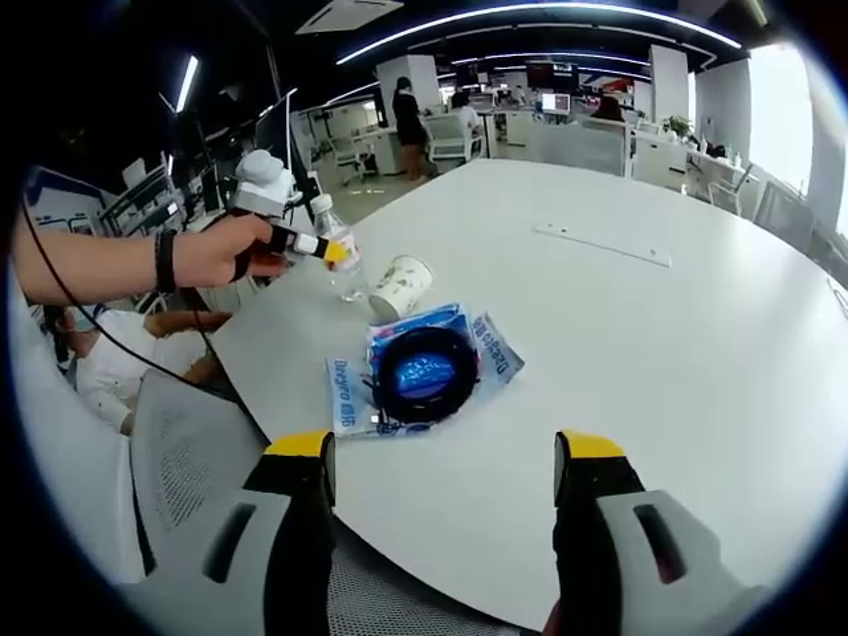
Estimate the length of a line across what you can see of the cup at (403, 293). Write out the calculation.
Physical size ≈ 5.6 cm
Opposite edges: (383, 277), (415, 303)
Size in pixels = √((415 - 383)² + (303 - 277)²) = 41 px
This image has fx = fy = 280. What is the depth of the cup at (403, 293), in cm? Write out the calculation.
Distance from the camera = focal length × physical size / size in pixels = 280 × 5.6 / 41 = 38.2 cm
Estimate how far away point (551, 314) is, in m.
0.352
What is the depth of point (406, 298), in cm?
36.9
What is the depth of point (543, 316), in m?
0.353
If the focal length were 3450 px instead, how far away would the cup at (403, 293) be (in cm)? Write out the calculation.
Distance from the camera = focal length × physical size / size in pixels = 3450 × 5.6 / 41 = 471.2 cm
